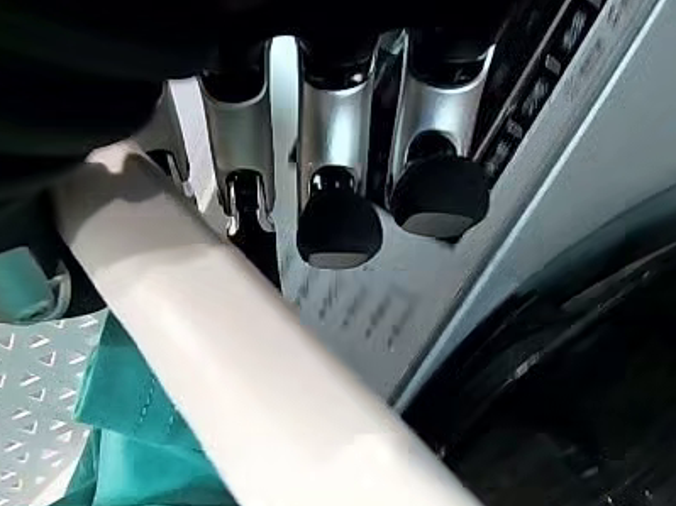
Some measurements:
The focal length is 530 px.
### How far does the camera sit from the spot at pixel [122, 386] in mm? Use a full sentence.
From the viewpoint of this photo, the spot at pixel [122, 386] is 124 mm away.

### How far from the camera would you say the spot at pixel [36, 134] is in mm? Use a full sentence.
Relative to the camera, the spot at pixel [36, 134] sits at a depth of 63 mm.

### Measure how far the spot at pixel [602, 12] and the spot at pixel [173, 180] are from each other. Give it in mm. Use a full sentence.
Measured point to point, the spot at pixel [602, 12] and the spot at pixel [173, 180] are 227 mm apart.

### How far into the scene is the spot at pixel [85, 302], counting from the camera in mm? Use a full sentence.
Measured from the camera, the spot at pixel [85, 302] is 102 mm away.

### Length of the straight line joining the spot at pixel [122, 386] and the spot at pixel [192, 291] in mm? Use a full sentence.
The spot at pixel [122, 386] and the spot at pixel [192, 291] sit about 55 mm from each other.

